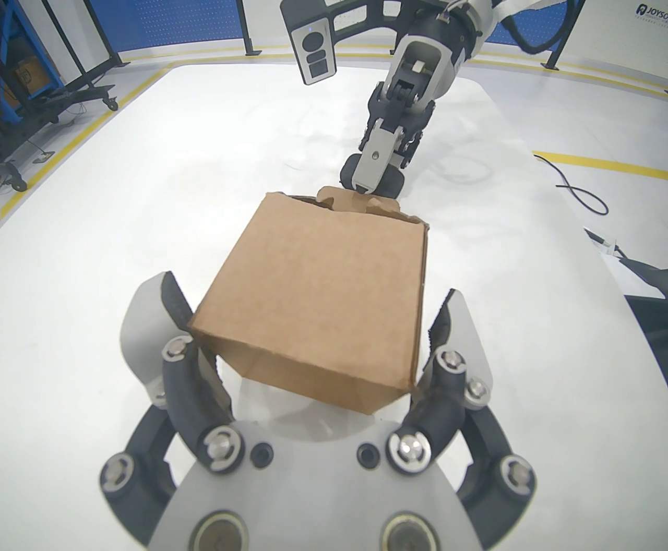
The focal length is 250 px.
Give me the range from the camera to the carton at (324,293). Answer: about 0.3 feet
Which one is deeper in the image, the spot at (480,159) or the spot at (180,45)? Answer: the spot at (180,45)
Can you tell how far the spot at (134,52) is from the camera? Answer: about 8.1 feet
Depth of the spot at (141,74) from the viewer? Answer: about 7.6 feet
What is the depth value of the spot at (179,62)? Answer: about 7.9 feet
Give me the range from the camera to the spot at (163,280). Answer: about 0.3 feet
